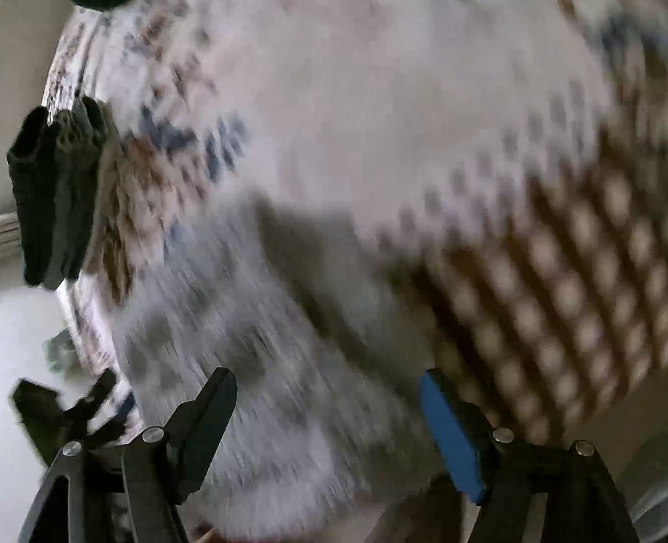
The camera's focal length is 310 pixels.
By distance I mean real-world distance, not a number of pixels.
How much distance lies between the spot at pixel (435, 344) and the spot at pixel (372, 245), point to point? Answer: About 3 in
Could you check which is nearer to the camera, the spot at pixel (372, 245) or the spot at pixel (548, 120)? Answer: The spot at pixel (548, 120)
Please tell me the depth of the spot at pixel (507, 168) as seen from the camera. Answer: About 6 in
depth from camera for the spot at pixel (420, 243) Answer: About 7 in
